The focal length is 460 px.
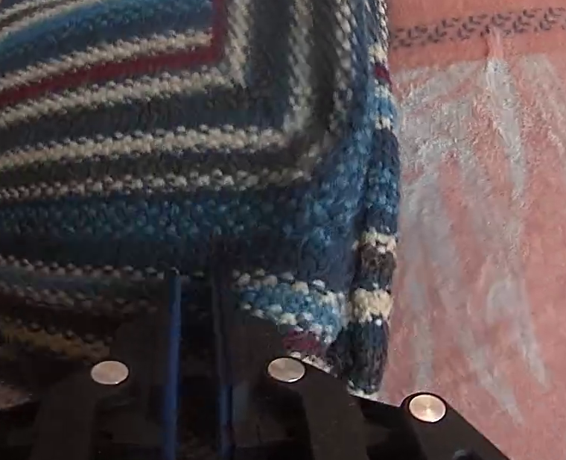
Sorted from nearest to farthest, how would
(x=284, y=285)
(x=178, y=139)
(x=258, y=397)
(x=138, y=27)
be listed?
(x=258, y=397) < (x=284, y=285) < (x=178, y=139) < (x=138, y=27)

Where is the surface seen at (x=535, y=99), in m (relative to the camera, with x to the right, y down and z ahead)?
(0.105, -0.048, 0.161)

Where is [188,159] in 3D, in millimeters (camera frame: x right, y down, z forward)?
(-32, -24, 154)

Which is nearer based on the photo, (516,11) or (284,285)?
(284,285)

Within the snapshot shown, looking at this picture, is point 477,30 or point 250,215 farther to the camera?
point 477,30

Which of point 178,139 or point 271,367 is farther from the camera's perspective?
point 178,139

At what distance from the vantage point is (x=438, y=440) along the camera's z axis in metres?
0.07

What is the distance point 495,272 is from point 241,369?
10.7 cm

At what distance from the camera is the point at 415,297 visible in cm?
16.2

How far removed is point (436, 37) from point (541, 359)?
0.14 meters

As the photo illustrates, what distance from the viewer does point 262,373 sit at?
0.283ft

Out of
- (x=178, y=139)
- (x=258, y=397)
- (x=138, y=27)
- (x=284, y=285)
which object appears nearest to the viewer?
(x=258, y=397)

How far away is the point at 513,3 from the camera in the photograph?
0.17m

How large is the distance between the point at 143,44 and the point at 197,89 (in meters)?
0.04

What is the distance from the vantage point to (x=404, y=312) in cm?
16.2

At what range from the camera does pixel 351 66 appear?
6.13 inches

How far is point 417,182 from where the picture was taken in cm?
17.3

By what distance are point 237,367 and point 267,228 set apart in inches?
2.27

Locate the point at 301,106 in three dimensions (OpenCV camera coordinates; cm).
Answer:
(0.7, -4.2, 15.5)

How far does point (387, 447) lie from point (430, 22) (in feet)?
0.58

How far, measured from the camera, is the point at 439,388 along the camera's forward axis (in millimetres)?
150

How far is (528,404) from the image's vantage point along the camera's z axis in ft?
0.45

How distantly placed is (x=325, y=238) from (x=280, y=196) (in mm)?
19
